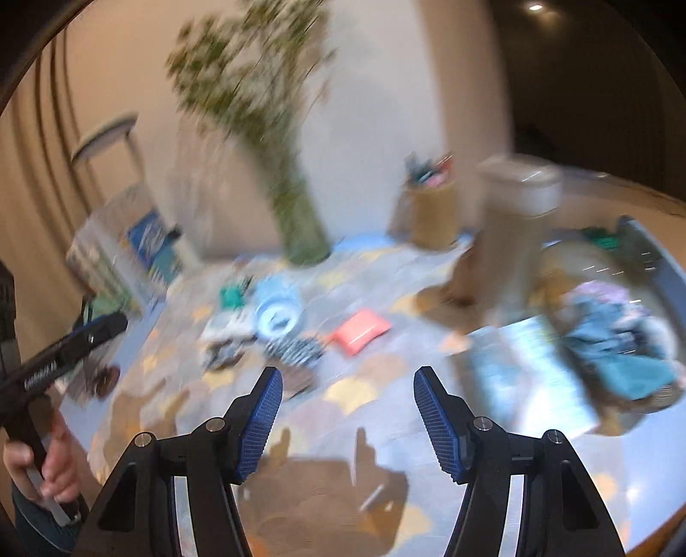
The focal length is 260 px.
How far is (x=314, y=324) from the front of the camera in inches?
14.24

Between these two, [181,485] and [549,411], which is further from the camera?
[181,485]

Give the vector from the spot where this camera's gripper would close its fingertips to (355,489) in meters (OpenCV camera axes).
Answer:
(0.007, 0.130, 0.064)

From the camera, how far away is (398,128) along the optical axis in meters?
0.37

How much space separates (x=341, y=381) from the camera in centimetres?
28.6

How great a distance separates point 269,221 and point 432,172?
35.1cm

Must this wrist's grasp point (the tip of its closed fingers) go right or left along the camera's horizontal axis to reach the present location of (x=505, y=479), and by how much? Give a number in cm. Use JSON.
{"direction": "right", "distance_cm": 4.1}

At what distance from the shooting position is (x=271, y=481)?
210 mm

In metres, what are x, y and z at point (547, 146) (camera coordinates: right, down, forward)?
(0.292, -0.227, 0.248)

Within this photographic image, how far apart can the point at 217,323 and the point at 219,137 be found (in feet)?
1.24

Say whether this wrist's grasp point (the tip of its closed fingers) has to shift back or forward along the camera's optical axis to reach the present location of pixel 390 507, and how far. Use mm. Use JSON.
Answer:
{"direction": "forward", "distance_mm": 44}

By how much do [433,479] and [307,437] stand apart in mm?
130

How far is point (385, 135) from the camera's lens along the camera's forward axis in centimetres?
38.3

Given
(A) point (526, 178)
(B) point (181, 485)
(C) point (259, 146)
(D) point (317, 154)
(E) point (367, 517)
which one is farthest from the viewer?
(D) point (317, 154)

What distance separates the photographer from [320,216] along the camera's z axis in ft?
1.67

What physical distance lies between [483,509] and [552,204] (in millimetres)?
206

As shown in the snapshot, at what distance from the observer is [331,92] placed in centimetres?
34.1

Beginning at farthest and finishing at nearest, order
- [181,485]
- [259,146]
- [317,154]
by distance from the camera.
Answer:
[317,154], [259,146], [181,485]

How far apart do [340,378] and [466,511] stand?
9.91 inches

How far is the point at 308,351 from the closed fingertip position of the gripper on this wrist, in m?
0.17

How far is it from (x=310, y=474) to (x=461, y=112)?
54.3cm

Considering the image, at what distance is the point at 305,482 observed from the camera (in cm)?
20.6

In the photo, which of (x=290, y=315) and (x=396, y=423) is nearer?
(x=396, y=423)

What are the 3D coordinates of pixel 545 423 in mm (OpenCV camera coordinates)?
(145, 88, 137)

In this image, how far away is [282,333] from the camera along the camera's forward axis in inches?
13.98

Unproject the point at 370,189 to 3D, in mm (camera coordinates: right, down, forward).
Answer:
(46, -211, 458)

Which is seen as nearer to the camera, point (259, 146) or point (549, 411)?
point (549, 411)
